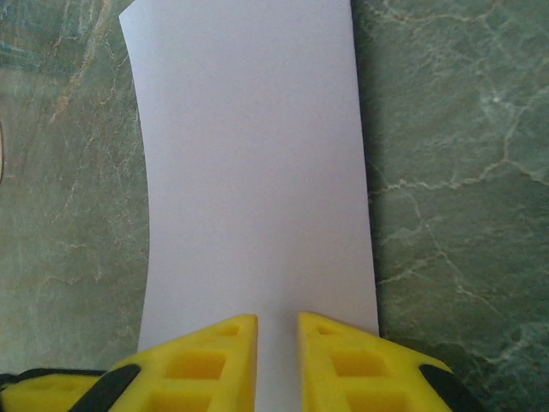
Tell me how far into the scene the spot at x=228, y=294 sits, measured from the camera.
11.3cm
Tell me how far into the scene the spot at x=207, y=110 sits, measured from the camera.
11.2cm
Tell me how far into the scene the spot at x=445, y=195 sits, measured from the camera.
6.8cm
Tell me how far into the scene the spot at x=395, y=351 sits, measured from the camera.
6.9cm
